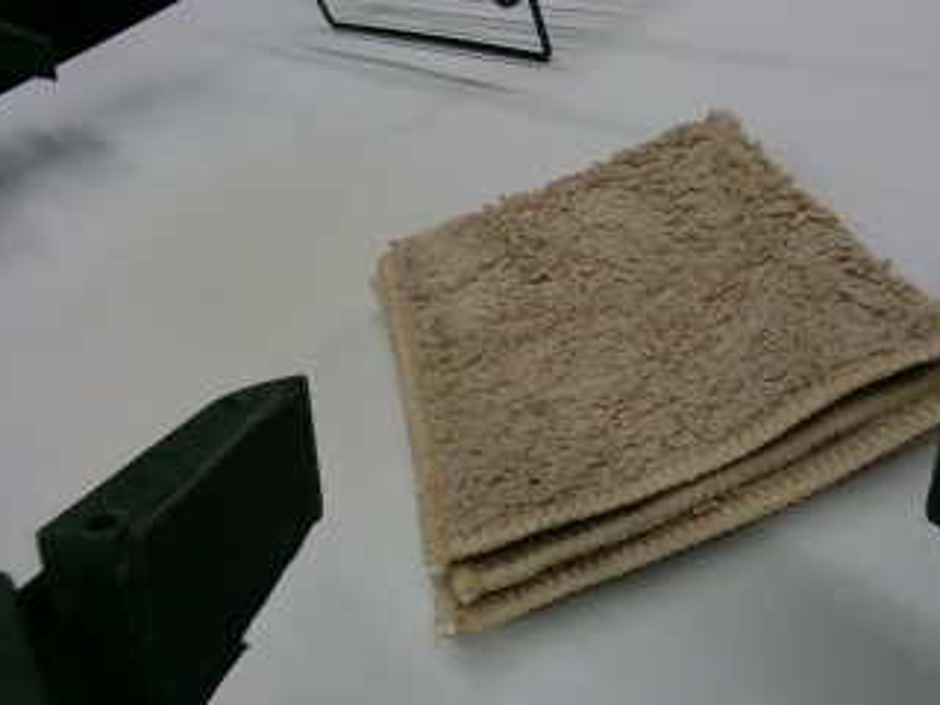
8 cm wide hole, the beige fuzzy cloth pass or not
No

how far away is the beige fuzzy cloth from the camera in this shot
15.5 cm

